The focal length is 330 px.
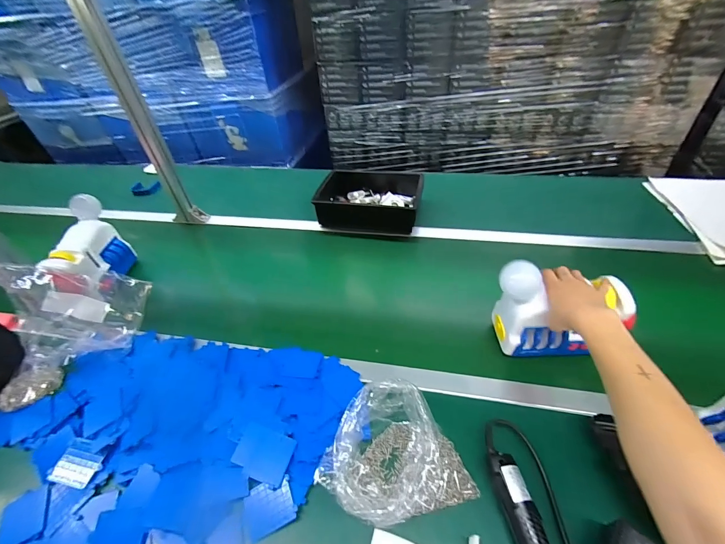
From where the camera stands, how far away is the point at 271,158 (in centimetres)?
132.1

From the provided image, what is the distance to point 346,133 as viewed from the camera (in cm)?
121.8

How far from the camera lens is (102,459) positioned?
0.501 meters

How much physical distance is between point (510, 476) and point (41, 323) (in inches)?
31.84

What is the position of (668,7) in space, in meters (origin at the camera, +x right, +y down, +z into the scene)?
(0.764, -0.660, 0.817)

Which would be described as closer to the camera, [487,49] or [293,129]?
[487,49]

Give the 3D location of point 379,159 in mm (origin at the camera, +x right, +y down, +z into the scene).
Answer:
(64, -430, 1250)

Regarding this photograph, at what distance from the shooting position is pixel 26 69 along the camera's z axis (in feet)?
3.830

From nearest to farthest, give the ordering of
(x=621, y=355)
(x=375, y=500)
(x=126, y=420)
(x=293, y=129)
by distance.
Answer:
1. (x=621, y=355)
2. (x=375, y=500)
3. (x=126, y=420)
4. (x=293, y=129)

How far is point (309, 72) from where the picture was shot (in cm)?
123.5

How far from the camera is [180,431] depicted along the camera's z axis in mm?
514

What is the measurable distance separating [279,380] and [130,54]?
119.4 centimetres

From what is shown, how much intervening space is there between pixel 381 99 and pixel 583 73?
59.8 centimetres

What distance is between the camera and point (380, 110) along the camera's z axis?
1.140 metres

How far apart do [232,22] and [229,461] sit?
1176 mm

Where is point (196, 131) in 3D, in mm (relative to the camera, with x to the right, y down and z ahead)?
(-636, -537, 1254)

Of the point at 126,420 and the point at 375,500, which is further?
the point at 126,420

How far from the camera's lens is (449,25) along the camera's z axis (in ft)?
3.064

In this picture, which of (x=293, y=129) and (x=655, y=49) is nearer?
(x=655, y=49)

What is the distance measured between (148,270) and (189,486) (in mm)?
1152

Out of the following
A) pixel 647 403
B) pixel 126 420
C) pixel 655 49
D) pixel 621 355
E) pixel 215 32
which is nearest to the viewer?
pixel 647 403

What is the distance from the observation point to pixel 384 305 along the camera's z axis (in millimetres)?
1890

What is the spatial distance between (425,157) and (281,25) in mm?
732
